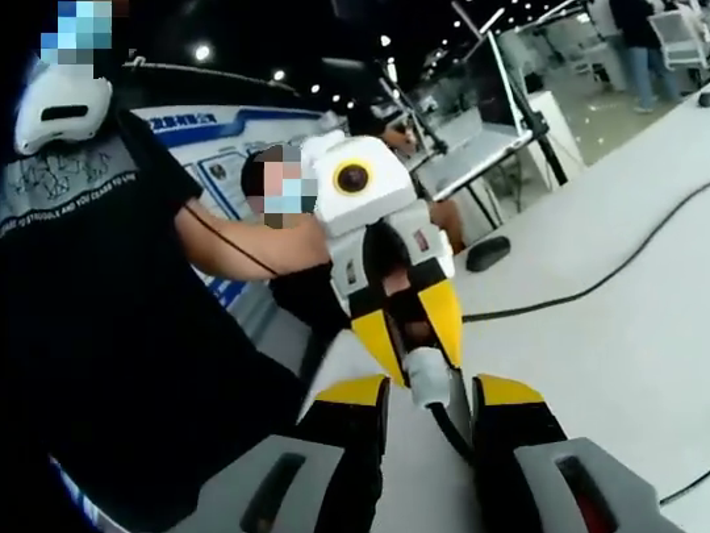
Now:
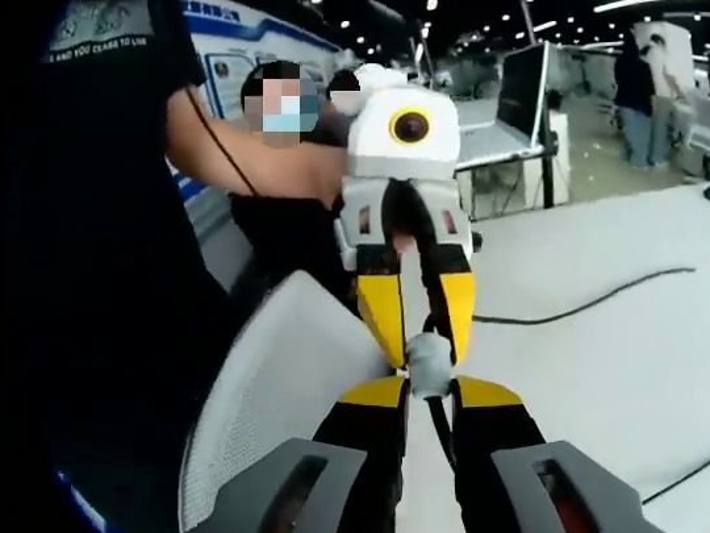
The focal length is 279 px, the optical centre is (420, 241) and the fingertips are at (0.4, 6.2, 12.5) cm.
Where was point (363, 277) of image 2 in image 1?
[355, 320]
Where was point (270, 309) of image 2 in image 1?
[324, 374]
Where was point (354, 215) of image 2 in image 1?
[342, 270]
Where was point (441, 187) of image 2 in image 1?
[408, 213]
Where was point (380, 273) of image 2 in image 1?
[369, 311]
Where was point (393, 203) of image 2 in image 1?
[374, 245]
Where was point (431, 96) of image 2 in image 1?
[361, 144]
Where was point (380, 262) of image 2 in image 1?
[369, 302]
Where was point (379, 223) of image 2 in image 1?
[362, 269]
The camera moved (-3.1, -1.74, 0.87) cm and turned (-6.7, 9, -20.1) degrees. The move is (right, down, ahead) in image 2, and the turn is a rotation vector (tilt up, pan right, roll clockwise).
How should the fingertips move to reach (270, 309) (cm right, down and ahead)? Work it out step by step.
In image 1: (324, 374)
Lens distortion: too large to triangulate
Depth: about 26.8 cm
Right of the camera: about -16.5 cm
Down from the camera: about 7.5 cm
Offset = (right, down, depth) - fingertips = (-16.5, 7.5, 26.8) - (0.4, 6.2, 12.5) = (-16.9, 1.3, 14.3) cm
Between the fingers? no
